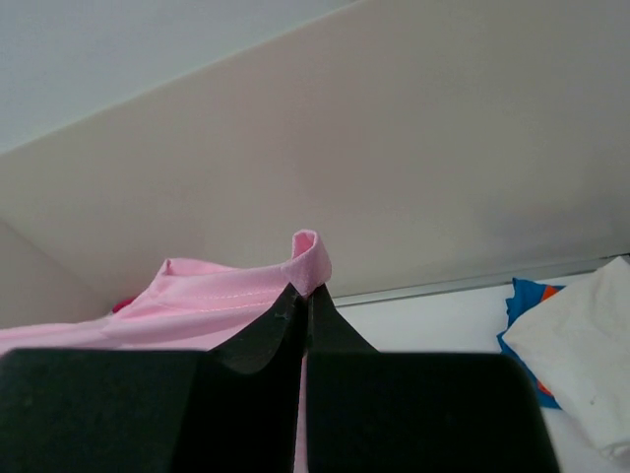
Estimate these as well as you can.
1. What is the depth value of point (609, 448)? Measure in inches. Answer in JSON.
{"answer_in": 18.3}
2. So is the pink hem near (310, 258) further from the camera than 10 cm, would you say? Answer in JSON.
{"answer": true}
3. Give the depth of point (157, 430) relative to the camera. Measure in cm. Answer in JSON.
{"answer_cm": 3.0}
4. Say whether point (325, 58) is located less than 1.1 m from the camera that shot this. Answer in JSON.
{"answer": true}
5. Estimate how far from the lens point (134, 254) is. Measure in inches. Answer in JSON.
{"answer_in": 33.3}
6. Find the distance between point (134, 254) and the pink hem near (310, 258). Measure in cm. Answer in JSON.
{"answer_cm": 81.7}
